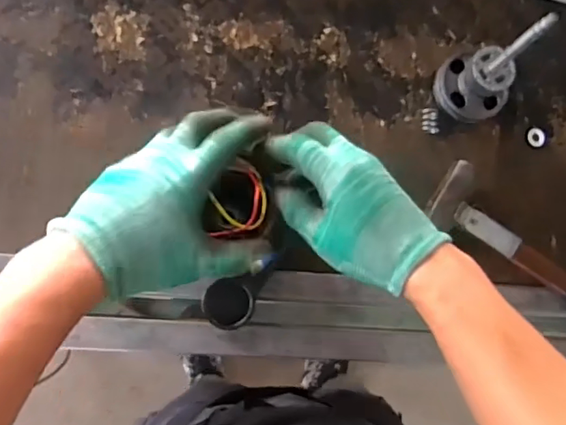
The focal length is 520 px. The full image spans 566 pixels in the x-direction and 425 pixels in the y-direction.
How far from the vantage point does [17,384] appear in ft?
1.09

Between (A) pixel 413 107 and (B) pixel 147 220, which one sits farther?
(A) pixel 413 107

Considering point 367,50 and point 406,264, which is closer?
point 406,264

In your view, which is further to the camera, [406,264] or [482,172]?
[482,172]

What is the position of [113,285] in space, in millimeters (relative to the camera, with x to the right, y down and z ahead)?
(-112, 49, 347)

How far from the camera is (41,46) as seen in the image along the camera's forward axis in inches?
23.94

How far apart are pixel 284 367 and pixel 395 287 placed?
3.488 feet

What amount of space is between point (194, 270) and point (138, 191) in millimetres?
67

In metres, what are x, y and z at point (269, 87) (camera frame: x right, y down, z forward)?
(-0.016, -0.151, 0.626)

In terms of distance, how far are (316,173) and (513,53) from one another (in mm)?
298

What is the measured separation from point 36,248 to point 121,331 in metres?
0.24

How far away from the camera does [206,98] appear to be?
0.62 m

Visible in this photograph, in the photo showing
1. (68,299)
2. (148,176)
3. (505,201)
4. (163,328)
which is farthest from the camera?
(505,201)

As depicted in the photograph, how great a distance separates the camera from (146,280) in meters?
0.36

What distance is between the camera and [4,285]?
0.35m

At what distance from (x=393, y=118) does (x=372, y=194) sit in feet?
1.03

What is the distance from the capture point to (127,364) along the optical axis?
1300 millimetres

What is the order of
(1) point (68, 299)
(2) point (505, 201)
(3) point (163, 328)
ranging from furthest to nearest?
(2) point (505, 201) > (3) point (163, 328) > (1) point (68, 299)

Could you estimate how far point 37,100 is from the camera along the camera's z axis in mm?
600

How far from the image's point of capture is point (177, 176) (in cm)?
36.7

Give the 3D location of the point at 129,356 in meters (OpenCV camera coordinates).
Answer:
(-0.381, 0.361, 1.310)

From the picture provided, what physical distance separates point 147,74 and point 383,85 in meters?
0.28

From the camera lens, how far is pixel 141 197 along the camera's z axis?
362 mm
